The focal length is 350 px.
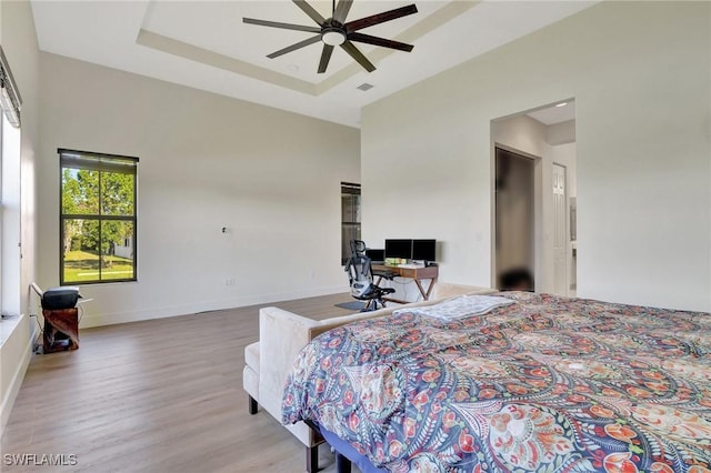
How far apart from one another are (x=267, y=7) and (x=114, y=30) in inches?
69.3

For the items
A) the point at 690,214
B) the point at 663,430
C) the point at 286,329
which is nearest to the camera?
the point at 663,430

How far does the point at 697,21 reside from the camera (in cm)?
299

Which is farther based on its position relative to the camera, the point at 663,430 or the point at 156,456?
the point at 156,456

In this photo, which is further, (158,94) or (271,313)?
(158,94)

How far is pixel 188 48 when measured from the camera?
460cm

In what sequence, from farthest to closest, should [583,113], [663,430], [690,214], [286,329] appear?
[583,113]
[690,214]
[286,329]
[663,430]

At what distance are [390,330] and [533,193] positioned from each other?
17.0ft

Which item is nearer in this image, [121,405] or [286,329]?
[286,329]

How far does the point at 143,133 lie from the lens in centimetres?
513

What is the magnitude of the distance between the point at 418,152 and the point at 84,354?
4.83 m

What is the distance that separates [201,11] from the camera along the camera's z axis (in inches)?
153

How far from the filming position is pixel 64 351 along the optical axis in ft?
12.1

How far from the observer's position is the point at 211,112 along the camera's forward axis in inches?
227

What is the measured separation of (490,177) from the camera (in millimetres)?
4492

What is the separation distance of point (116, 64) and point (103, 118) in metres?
0.74

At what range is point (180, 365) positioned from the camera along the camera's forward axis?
130 inches

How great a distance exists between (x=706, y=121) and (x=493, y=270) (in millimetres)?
2394

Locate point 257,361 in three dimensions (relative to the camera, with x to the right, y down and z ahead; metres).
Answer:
(-0.64, 0.81, 2.29)

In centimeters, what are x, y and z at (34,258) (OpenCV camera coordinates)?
(-372, 25, 410)

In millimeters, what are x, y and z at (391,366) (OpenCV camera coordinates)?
(134, 486, 1314)

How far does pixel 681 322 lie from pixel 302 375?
198 centimetres

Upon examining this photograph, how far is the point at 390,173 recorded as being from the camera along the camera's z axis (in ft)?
19.3
